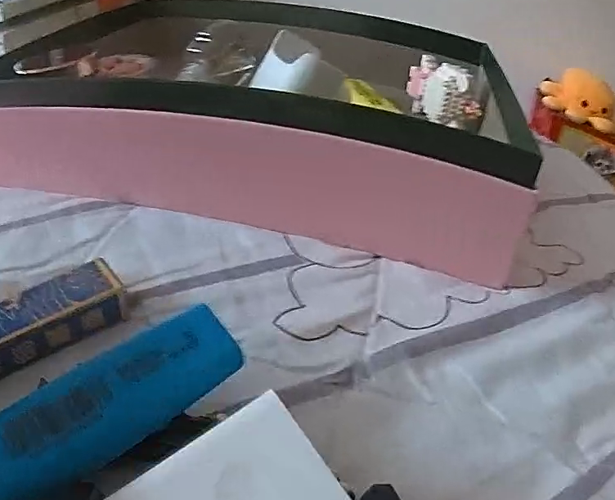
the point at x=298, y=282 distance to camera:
18.1 centimetres
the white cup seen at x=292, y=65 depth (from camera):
22.6 centimetres
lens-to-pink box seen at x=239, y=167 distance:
19.5 centimetres
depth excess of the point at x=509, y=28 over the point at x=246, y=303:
95.1 centimetres
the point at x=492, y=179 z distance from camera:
17.3 centimetres
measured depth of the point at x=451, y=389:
14.7 centimetres
